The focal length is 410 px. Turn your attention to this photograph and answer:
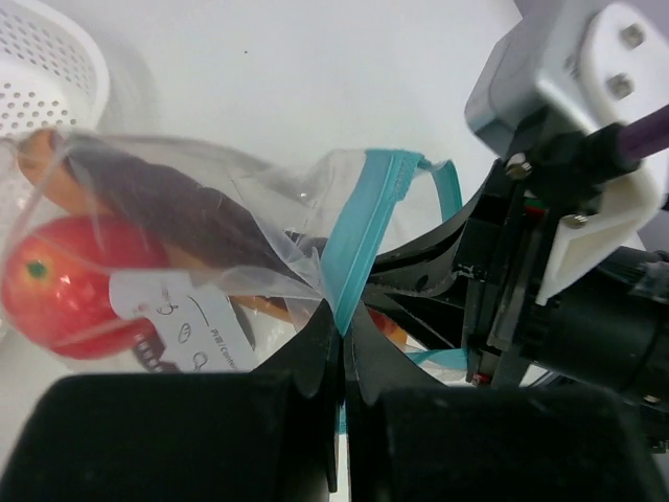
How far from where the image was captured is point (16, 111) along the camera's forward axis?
392 millimetres

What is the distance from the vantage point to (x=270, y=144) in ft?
1.556

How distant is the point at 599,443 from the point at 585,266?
98mm

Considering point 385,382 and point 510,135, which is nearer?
point 385,382

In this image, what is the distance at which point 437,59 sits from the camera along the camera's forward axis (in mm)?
585

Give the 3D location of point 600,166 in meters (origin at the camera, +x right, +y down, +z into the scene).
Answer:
(0.057, -0.018, 0.088)

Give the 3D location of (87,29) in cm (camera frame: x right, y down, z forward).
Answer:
(-27.2, -23.9, 43.5)

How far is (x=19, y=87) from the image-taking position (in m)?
0.397

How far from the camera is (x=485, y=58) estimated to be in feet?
2.024

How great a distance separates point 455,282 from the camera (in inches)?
6.24

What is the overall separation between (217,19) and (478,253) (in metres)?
0.488

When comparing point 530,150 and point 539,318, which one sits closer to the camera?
point 530,150

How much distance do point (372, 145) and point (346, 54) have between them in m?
0.131

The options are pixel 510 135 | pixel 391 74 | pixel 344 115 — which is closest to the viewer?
pixel 510 135

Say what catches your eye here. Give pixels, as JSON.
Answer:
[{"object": "dark brown ring", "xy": [167, 204]}, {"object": "red tomato ball", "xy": [74, 283]}]

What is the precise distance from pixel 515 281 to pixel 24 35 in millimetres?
458

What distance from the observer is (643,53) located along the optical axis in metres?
0.100

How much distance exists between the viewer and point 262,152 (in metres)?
0.469
